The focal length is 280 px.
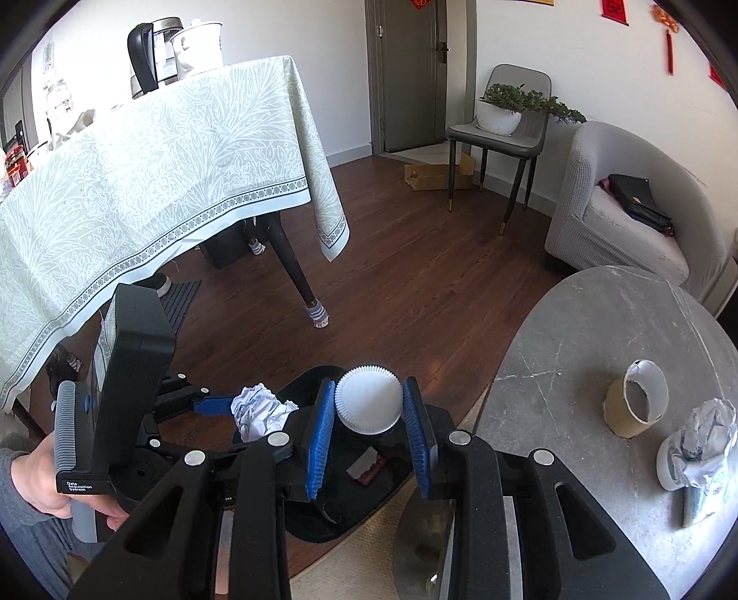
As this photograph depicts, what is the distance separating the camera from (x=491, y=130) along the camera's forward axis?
1020 millimetres

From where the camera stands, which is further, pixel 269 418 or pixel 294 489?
pixel 269 418

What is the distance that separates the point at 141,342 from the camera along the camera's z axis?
3.36 inches

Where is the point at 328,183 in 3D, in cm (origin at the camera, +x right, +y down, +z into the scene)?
(-7.5, -24.0, 49.2)

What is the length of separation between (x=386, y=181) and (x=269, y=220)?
4.085 ft

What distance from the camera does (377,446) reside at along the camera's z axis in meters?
0.55

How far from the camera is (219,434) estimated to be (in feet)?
2.03

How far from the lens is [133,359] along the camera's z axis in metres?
0.08

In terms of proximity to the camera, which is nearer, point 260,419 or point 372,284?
point 260,419

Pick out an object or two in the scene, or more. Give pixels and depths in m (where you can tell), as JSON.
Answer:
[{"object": "grey round table", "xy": [600, 333], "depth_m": 0.157}, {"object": "cloth-covered table", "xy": [152, 166], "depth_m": 0.286}, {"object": "torn brown paper cup", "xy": [634, 406]}, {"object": "plant", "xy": [507, 98], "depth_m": 0.794}, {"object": "white fluted paper cup", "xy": [368, 405], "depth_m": 0.115}]

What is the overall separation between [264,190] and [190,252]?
1.09 meters

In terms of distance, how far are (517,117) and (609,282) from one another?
118.2 cm

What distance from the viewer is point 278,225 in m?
0.61

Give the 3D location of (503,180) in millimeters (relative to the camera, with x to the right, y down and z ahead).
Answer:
(808, -778, 1421)

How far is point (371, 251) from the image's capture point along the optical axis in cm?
111.2

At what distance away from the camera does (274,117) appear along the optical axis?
0.36 metres

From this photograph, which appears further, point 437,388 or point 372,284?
point 372,284

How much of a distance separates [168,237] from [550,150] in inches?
64.08
